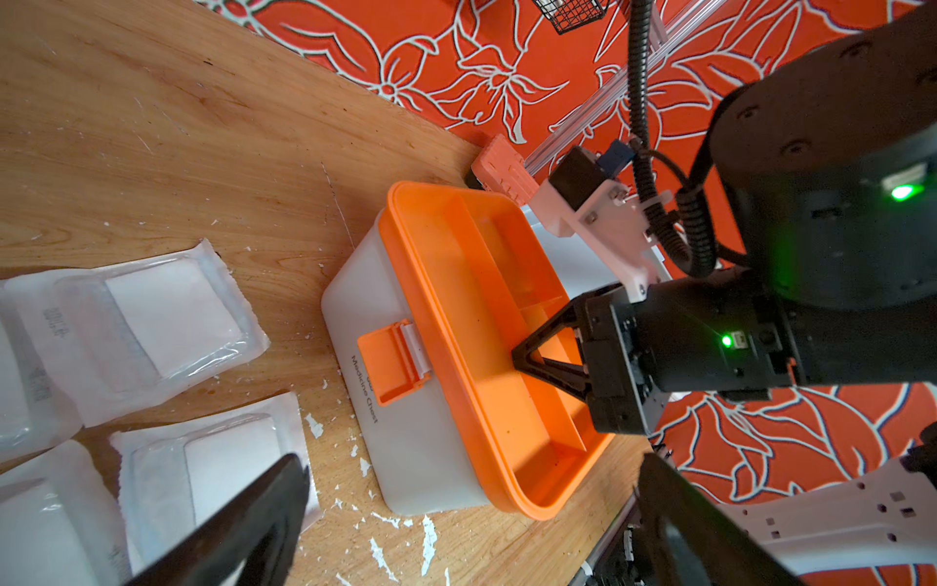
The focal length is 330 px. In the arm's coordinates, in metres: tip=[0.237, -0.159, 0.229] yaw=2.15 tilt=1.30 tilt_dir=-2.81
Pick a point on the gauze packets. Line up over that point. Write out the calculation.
Gauze packets: at (167, 324)
Where the gripper would land: (260, 541)
Offset right in the picture ≈ -0.107 m
Offset up in the picture ≈ 0.107 m
Picture right, in the arm's axes = (cos(yaw), sin(yaw)) = (cos(2.15), sin(2.15)) = (-0.547, 0.837)
Picture up, in the arm's axes = (-sin(yaw), cos(yaw)) = (-0.837, -0.547)
Move = offset right * picture right + offset up * picture up = -0.107 * (-0.547, 0.837) + 0.107 * (-0.837, -0.547) = (-0.031, -0.148) m
Goal = tip + move = (0.237, -0.159) + (-0.031, -0.148) = (0.206, -0.307) m
Length of the move = sqrt((-0.031)^2 + (-0.148)^2) = 0.151 m
Lined up to begin with (within 0.02 m)? 0.151 >= 0.02, so no
